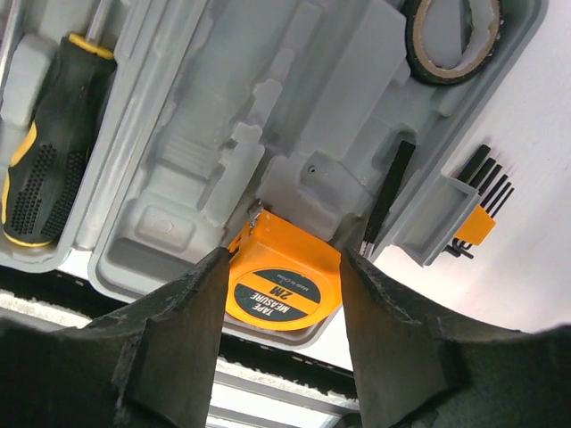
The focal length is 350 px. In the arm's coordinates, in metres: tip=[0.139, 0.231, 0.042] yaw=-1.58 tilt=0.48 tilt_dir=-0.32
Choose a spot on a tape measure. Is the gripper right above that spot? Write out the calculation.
Tape measure: at (277, 291)
Where the gripper would land: (283, 253)
Gap right in the image ~ -0.002 m
Gap up in the image ~ -0.022 m
Image right, in the arm's axes = (cos(yaw), sin(yaw)) = (cos(-1.58), sin(-1.58)) = (-0.009, -1.000)
Image up, in the arm's axes = (-sin(yaw), cos(yaw)) = (1.000, -0.009)
Move = gap right * image right + gap up * image up = -0.002 * (-0.009, -1.000) + (-0.022) * (1.000, -0.009) = (-0.022, 0.002) m
Target = tip + move = (0.139, 0.231) + (-0.022, 0.002) = (0.117, 0.233) m
Length of the move = sqrt((-0.022)**2 + 0.002**2) = 0.022 m
Lined up (within 0.02 m)? 0.022 >= 0.02, so no
